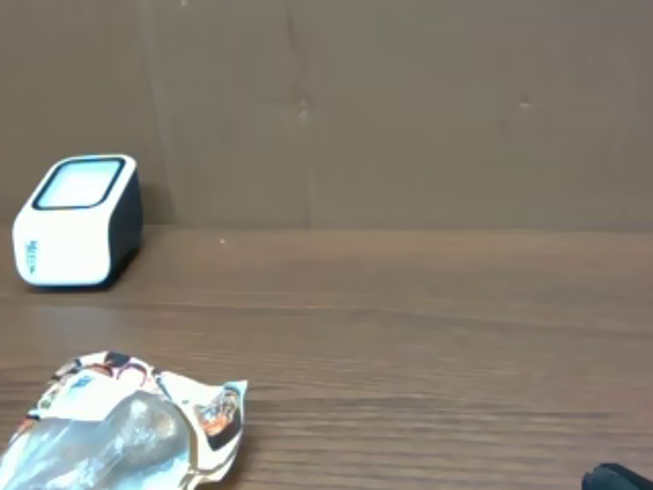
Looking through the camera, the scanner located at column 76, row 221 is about 546 millimetres away.
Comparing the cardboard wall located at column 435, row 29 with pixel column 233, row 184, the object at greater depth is pixel column 233, row 184.
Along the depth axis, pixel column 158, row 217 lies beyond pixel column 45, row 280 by 140 millimetres.
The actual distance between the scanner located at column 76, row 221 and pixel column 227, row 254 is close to 140 millimetres.
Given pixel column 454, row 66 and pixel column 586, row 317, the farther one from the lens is pixel column 454, row 66.
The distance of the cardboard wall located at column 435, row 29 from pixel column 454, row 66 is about 34 millimetres.
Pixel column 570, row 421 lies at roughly 381 millimetres from the camera.
